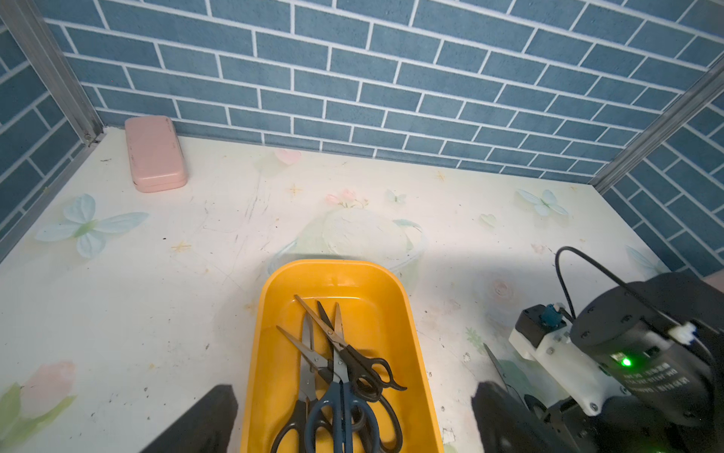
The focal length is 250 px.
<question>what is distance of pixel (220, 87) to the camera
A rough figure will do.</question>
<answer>approx. 462 millimetres</answer>
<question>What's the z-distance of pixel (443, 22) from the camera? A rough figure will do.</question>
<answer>approx. 413 millimetres</answer>
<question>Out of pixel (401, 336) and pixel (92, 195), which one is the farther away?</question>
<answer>pixel (92, 195)</answer>
